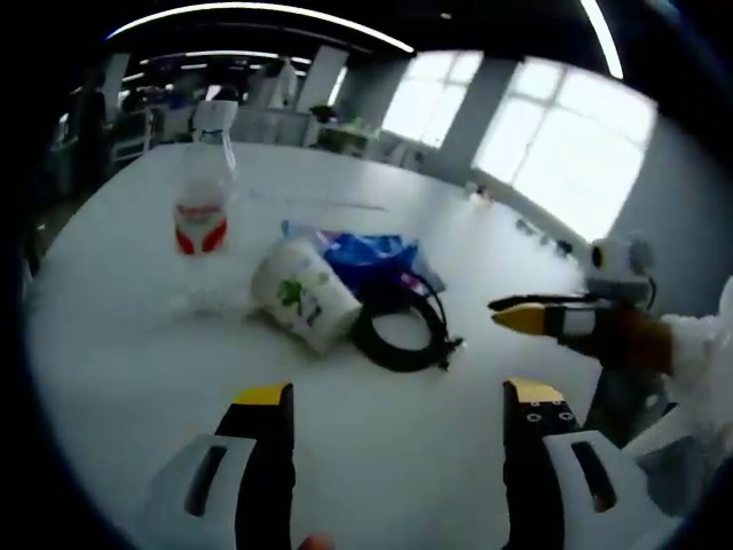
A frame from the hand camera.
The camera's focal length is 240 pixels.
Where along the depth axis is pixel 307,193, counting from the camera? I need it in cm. 47.3 centimeters.
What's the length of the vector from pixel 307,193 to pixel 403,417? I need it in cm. They're about 46.1 centimeters apart.
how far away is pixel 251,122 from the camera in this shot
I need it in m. That's 0.889 meters.
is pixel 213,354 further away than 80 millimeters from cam yes
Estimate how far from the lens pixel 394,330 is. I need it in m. Somewhere near 0.255 meters.
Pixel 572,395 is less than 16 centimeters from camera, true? no
